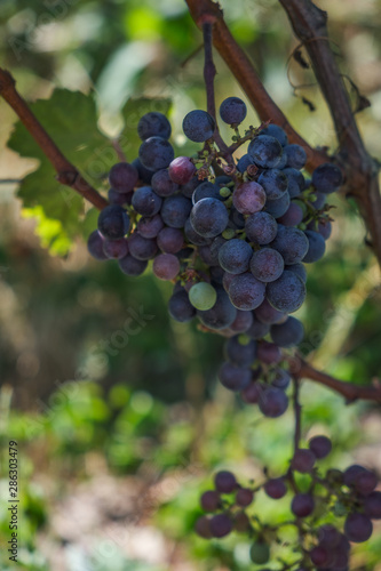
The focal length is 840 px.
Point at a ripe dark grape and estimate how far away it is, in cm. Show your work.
Pixel: (219, 312)
Edge pixels: (208, 327), (228, 296)
Size in the image = √((228 - 208)² + (327 - 296)²) = 37 px
Physical size ≈ 1.6 cm
Distance = focal length × physical size / size in the image = 840 × 1.6 / 37 = 36.3 cm
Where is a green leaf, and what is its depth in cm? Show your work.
Pixel: (78, 151)
Edge pixels: (52, 250), (72, 91)
Size in the image = √((72 - 52)² + (250 - 91)²) = 160 px
Physical size ≈ 9.5 cm
Distance = focal length × physical size / size in the image = 840 × 9.5 / 160 = 49.9 cm
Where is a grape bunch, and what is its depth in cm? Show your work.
Pixel: (223, 239)
Edge pixels: (159, 113), (285, 410)
Size in the image = √((285 - 159)² + (410 - 113)²) = 323 px
Physical size ≈ 14.4 cm
Distance = focal length × physical size / size in the image = 840 × 14.4 / 323 = 37.4 cm
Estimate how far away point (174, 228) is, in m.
0.378
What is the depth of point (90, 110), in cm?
49.3
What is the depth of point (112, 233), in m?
0.387
